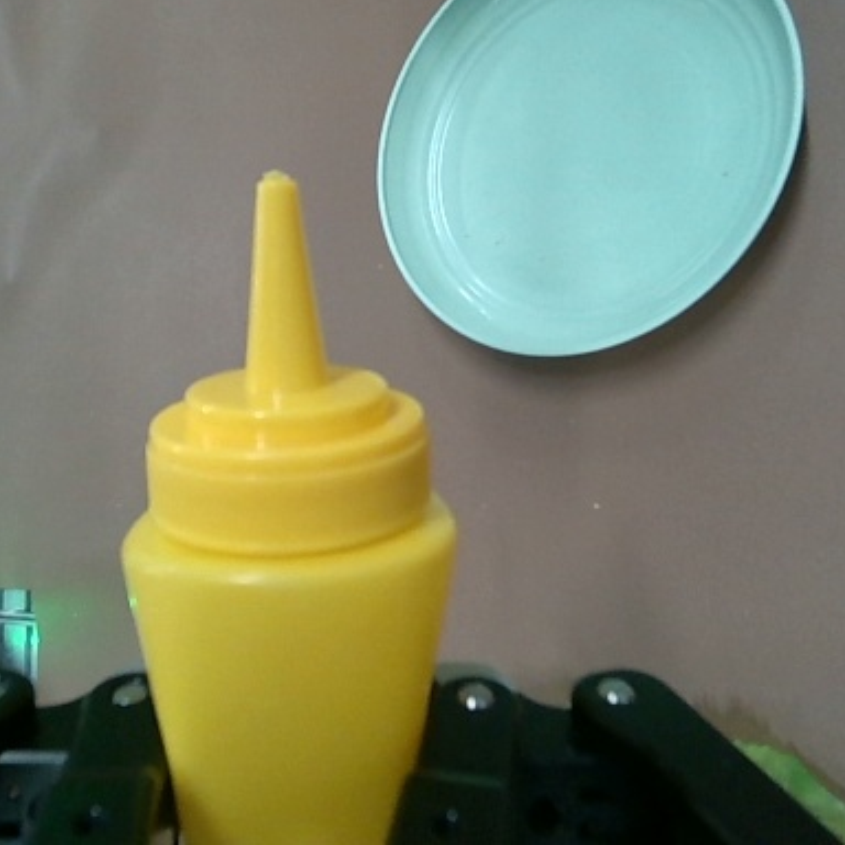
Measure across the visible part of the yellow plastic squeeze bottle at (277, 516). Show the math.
Actual size: about 3.5 cm
Edges: (151, 493), (452, 548)
Apparent size = sqrt((452 - 151)^2 + (548 - 493)^2) = 306 px
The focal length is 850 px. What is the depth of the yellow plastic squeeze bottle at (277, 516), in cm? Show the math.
Distance = focal length * actual size / apparent size = 850 * 3.5 / 306 = 9.7 cm
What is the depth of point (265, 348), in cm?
10.1
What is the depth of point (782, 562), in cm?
31.7
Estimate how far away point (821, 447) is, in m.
0.315
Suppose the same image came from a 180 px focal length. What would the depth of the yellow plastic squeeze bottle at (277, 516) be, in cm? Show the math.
Distance = focal length * actual size / apparent size = 180 * 3.5 / 306 = 2.1 cm
